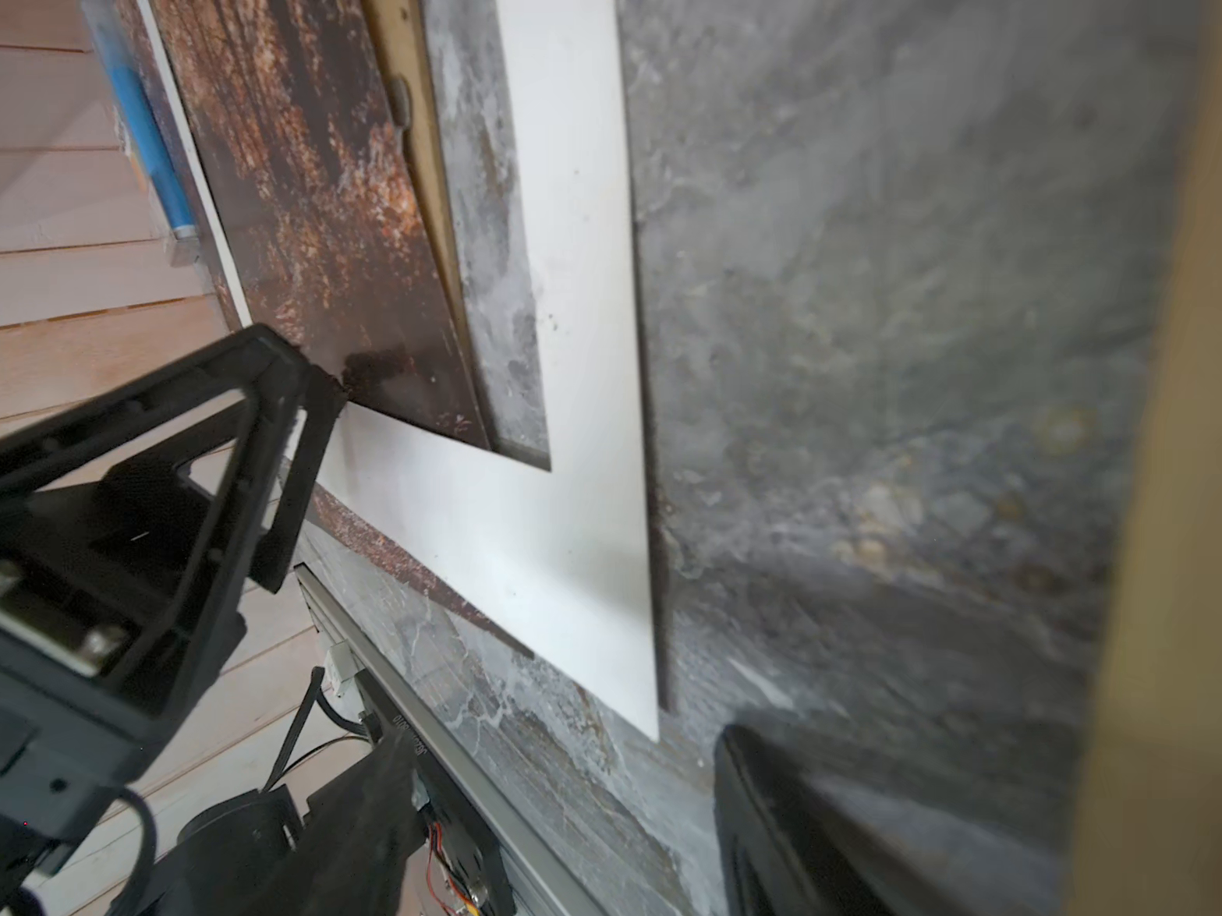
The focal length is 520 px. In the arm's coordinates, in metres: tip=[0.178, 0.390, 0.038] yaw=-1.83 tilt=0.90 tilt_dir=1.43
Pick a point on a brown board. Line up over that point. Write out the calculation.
Brown board: pixel (278, 76)
Where the gripper would land: (650, 675)
Gap right in the picture: about -0.145 m
Gap up in the picture: about 0.100 m
Picture right, in the arm's axes = (cos(yaw), sin(yaw)) = (cos(-1.83), sin(-1.83)) = (-0.256, -0.967)
Picture up, in the arm's axes = (-sin(yaw), cos(yaw)) = (0.967, -0.256)
Move = gap right * picture right + gap up * picture up = -0.145 * (-0.256, -0.967) + 0.100 * (0.967, -0.256) = (0.134, 0.115) m
New position = tip + move = (0.178, 0.390) + (0.134, 0.115) = (0.312, 0.505) m
Distance to move = sqrt(0.134^2 + 0.115^2) = 0.177 m
Already lined up (within 0.02 m)? 0.177 >= 0.02, so no
